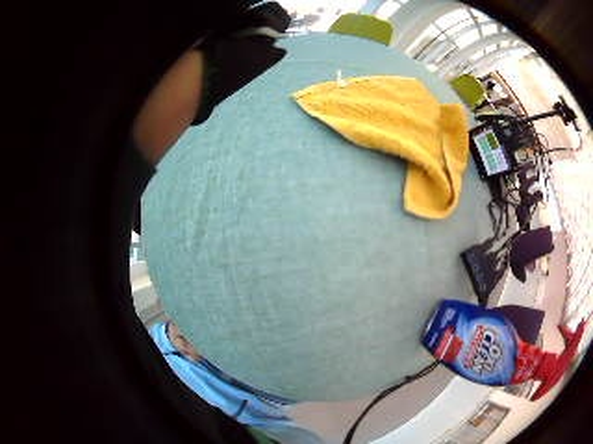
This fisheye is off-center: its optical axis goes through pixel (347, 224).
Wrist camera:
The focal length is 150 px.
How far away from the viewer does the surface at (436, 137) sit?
Somewhere near 21.1 cm.
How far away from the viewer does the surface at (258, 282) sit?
Somewhere near 12.7 cm.
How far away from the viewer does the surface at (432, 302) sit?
Somewhere near 17.9 cm.
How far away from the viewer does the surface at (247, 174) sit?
Somewhere near 13.1 cm.
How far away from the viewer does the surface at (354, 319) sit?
Somewhere near 14.9 cm.
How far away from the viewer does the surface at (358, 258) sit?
Somewhere near 15.7 cm.
